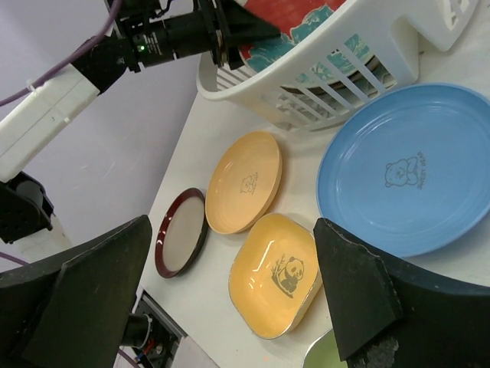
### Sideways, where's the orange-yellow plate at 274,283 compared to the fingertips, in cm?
Around 4.7 centimetres to the right.

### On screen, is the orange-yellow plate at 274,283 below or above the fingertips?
The orange-yellow plate at 274,283 appears below the fingertips in the frame.

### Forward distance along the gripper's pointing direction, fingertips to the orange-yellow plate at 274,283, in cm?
I'd say 8.0 centimetres.

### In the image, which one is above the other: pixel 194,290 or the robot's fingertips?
The robot's fingertips appear above pixel 194,290 in the image.

